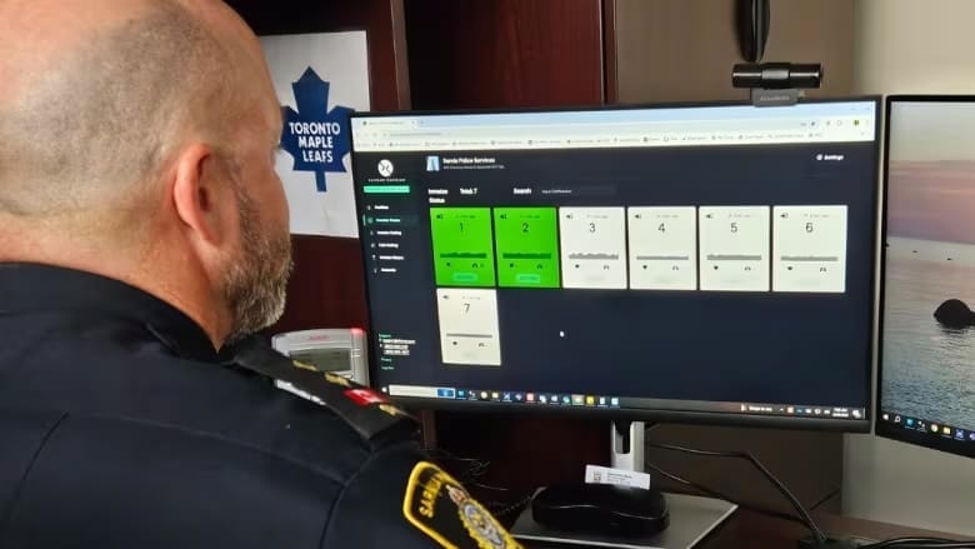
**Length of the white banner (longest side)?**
At full length, the white banner measures close to 0.25 m.

